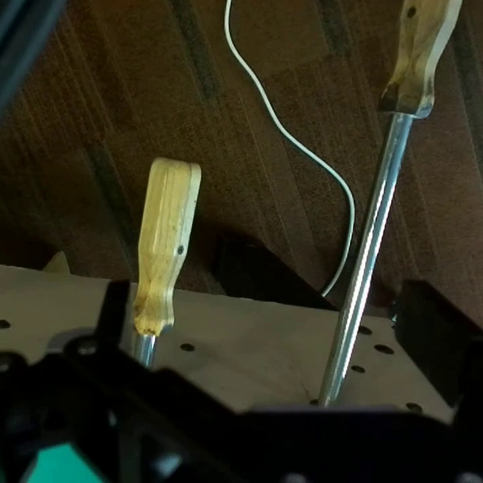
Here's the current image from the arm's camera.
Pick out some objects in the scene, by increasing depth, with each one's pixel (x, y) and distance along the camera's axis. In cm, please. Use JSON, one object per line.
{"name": "wooden handle screwdriver", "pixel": [426, 27], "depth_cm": 32.4}
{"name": "wooden handle screwdriver", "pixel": [173, 188], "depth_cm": 32.6}

